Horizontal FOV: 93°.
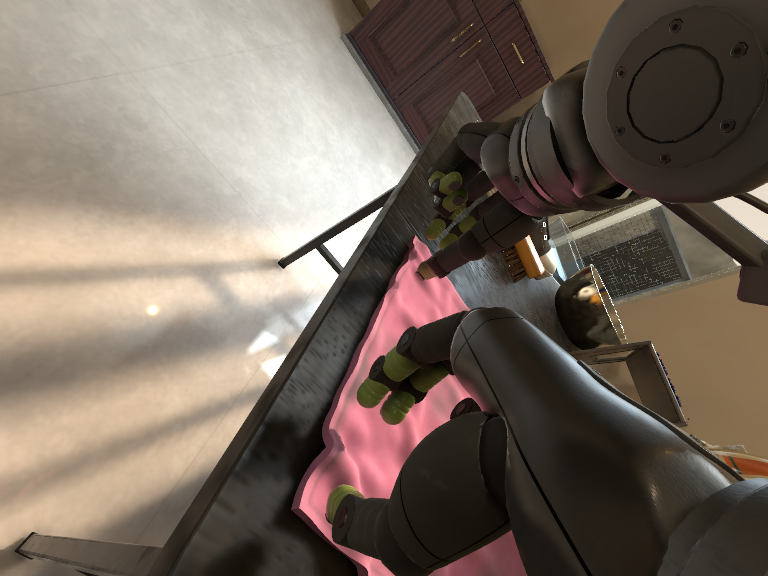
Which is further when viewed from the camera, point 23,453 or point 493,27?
point 493,27

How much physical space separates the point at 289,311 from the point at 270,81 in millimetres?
1003

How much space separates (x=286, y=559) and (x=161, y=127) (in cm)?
118.9

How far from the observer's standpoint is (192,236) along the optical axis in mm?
978

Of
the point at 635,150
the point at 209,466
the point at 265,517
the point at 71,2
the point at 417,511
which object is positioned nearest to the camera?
the point at 417,511

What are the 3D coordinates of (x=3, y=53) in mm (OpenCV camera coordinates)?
(-822, -507, 785)

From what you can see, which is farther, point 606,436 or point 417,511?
point 417,511

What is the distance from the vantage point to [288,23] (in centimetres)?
177.7

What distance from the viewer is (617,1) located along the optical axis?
222.5 centimetres

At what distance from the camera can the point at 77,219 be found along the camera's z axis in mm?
783

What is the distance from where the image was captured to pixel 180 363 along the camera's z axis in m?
0.841

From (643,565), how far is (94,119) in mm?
1204

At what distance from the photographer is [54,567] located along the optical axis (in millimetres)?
585

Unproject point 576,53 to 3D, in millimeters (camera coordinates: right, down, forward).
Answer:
(1285, -1566, 2426)

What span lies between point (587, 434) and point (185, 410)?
3.019 ft

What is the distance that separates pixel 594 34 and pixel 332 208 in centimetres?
220.4

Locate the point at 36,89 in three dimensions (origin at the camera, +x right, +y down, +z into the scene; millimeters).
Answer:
(-775, -443, 810)

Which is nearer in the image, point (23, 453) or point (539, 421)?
point (539, 421)

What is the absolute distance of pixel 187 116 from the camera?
110.6 cm

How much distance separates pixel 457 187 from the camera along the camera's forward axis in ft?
0.871

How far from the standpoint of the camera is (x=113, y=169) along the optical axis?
0.879 metres

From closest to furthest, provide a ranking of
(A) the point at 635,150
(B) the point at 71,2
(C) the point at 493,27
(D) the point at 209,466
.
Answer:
(A) the point at 635,150 < (D) the point at 209,466 < (B) the point at 71,2 < (C) the point at 493,27

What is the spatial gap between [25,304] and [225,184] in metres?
0.601
